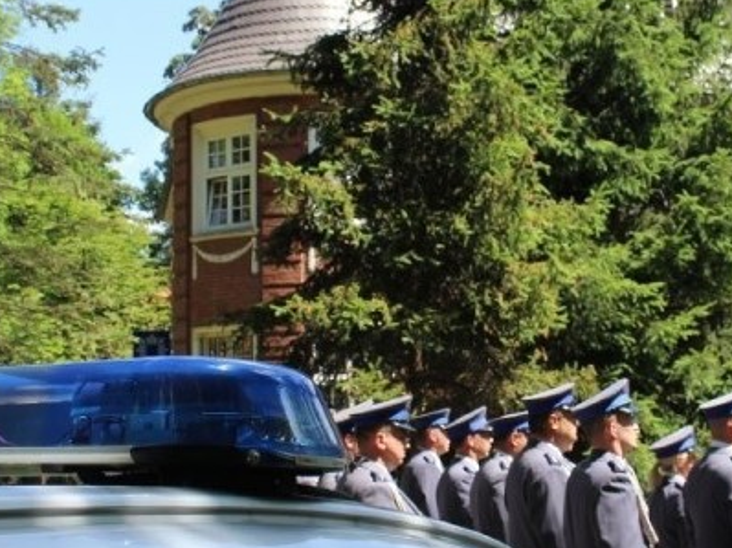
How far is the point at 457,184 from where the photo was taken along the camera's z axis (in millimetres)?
15570

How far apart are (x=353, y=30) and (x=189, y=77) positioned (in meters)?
10.3

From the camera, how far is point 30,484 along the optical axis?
2158mm

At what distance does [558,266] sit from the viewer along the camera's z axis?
15.4 m

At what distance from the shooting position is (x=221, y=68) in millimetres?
26325

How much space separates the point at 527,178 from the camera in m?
15.4

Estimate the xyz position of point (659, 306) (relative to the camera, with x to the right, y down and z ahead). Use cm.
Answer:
(338, 38, 1680)

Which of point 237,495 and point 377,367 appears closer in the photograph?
point 237,495

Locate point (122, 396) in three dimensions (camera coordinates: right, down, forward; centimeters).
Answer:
(-36, 18, 220)

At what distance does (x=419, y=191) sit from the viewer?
51.4 feet

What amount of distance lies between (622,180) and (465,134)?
106 inches

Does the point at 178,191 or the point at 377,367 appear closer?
the point at 377,367

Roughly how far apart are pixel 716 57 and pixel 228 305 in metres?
10.7

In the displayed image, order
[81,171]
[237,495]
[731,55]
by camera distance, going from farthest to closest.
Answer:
1. [81,171]
2. [731,55]
3. [237,495]

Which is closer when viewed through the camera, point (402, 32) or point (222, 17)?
point (402, 32)

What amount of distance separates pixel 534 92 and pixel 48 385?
47.1 ft

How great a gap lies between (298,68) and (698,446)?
6375mm

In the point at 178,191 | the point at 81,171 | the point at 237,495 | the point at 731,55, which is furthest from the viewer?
the point at 178,191

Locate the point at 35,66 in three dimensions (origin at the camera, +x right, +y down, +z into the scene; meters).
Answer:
(-5.30, -3.33, 23.70)

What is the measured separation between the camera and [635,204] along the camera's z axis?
692 inches

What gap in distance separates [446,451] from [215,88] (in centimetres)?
1427

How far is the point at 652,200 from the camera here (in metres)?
17.6

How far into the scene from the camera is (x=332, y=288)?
1577 centimetres
